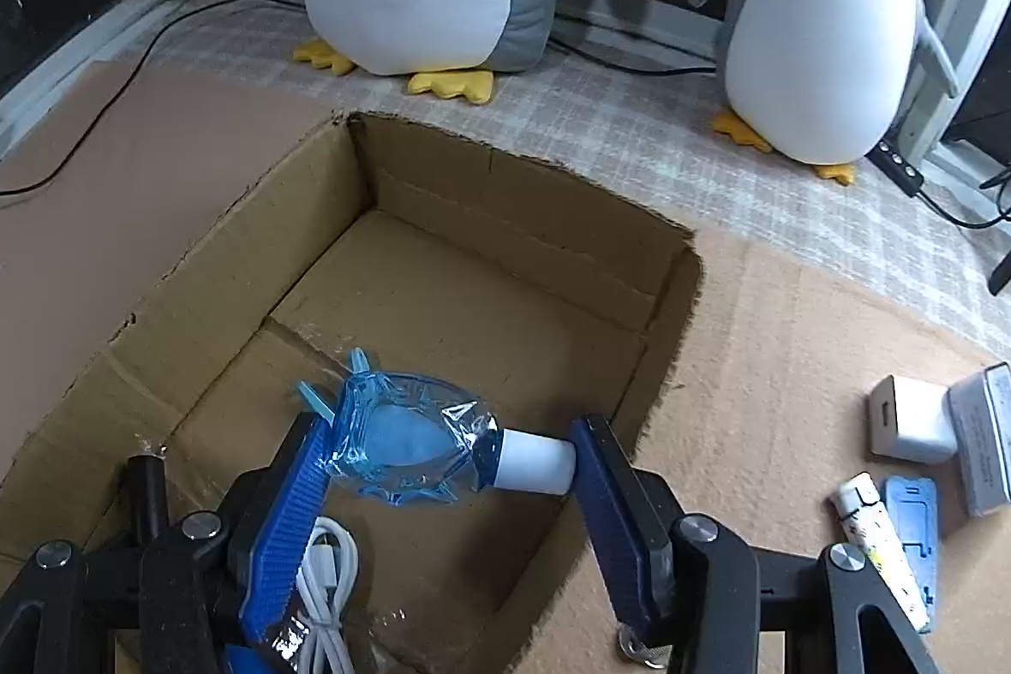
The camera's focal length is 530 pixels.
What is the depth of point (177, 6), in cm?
47.7
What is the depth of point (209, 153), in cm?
31.5
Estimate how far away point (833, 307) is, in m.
0.22
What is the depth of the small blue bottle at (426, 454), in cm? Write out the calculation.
Real size ≈ 2.9 cm
Endpoints: (409, 500), (453, 385)
Size in pixels = √((453 − 409)² + (500 − 385)²) = 123 px
Depth = focal length × real size ÷ size in pixels = 530 × 2.9 ÷ 123 = 12.5 cm
